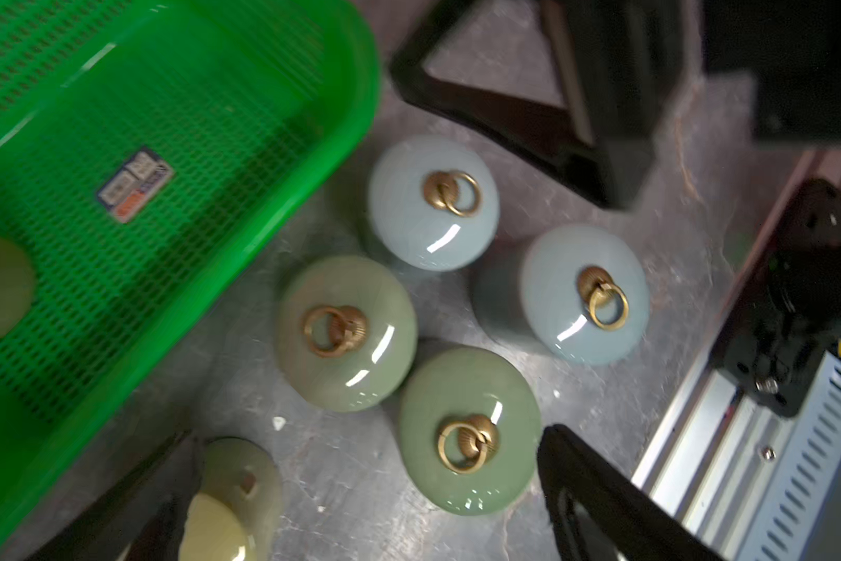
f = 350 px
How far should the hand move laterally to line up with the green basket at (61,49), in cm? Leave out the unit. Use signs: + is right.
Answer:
-24.3
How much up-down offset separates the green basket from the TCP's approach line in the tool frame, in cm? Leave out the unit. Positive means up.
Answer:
9.1
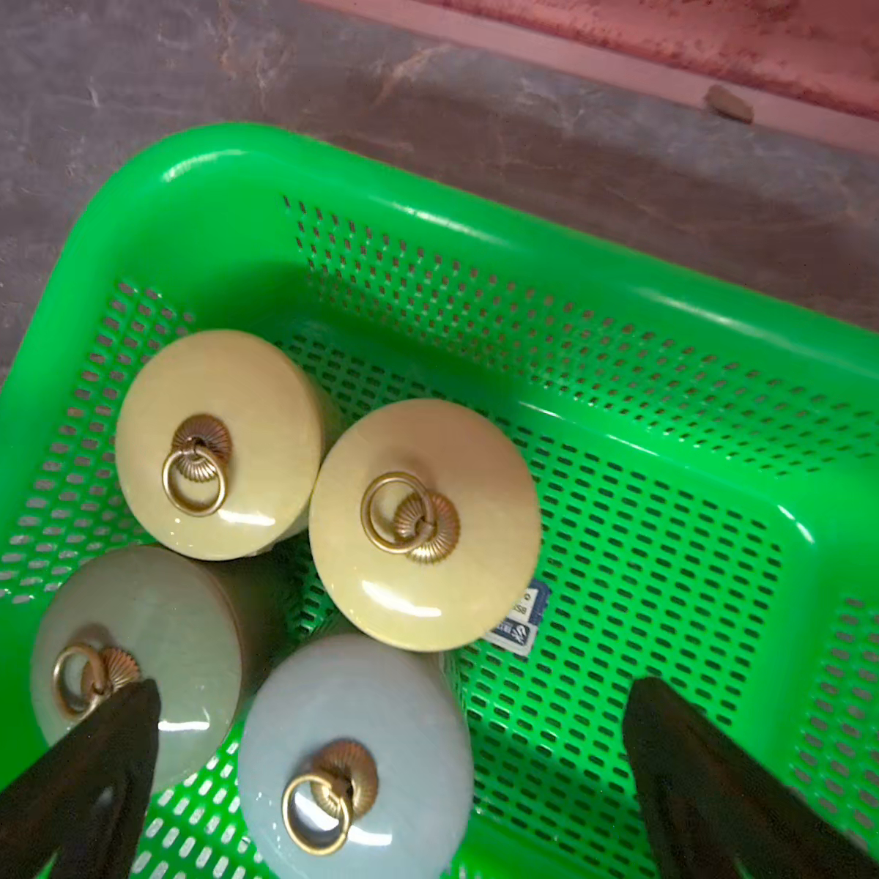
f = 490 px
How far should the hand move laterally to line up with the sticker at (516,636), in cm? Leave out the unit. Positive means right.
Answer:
6.5
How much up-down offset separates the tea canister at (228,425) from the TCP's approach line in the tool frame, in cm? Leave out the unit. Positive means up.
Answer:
1.1
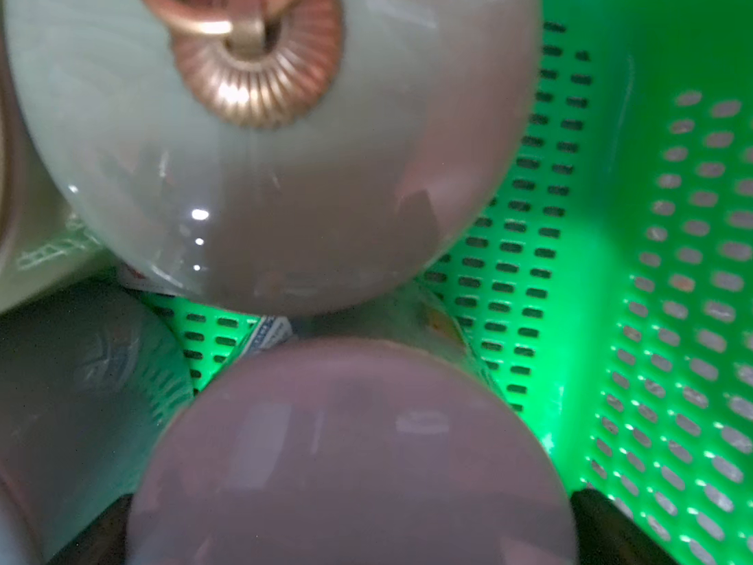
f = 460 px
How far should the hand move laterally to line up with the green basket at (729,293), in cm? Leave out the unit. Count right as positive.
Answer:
9.1
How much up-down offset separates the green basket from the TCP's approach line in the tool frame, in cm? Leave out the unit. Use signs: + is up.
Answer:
3.0
